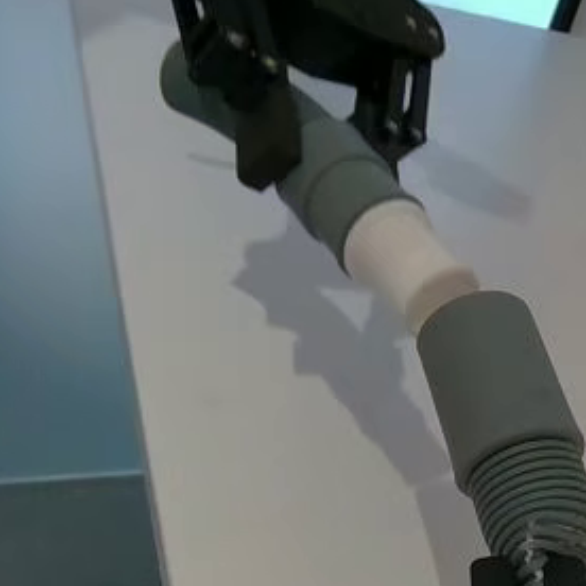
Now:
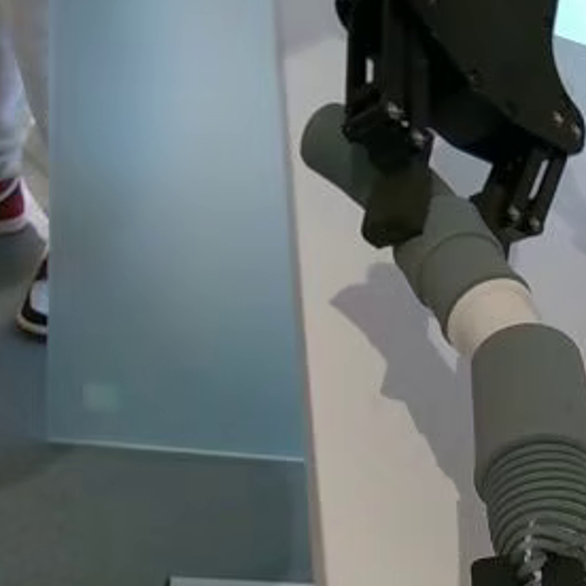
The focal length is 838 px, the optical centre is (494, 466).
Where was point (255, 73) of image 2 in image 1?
[76, 67]
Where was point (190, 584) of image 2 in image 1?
out of view
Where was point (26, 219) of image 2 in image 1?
out of view
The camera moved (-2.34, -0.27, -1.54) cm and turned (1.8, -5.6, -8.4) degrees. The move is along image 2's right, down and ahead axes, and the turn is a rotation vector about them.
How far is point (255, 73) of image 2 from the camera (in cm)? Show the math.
Same point in image 1: (76, 67)
Lens distortion: too large to triangulate
Depth by eye ≈ 107.2 cm
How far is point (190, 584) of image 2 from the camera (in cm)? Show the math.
Same point in image 1: out of view, so can't triangulate
Depth by eye ≈ 139.1 cm
